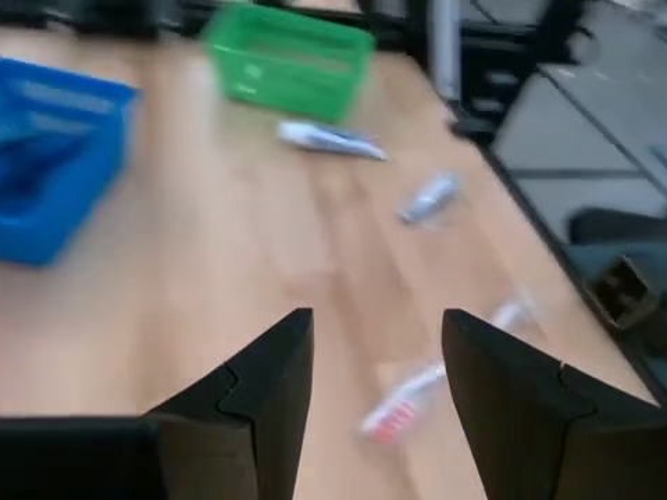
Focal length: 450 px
[request] Relative to the hand, does the white toothpaste tube at column 313, row 136 fall on the left or right?
A: left
B: right
[reply] A
[request] what's the in-plane offset to the blue basket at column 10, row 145 from the tool tip's line
A: left: 25cm, up: 2cm
B: right: 25cm, up: 2cm
[reply] A
[request] From the camera, how far is the white toothpaste tube at column 313, row 136?
A: 90cm
B: 41cm
[reply] B
[request] how far forward along the gripper's pointing direction is the blue basket relative to the finger tips
A: 79cm
B: 24cm
C: 43cm
[reply] B
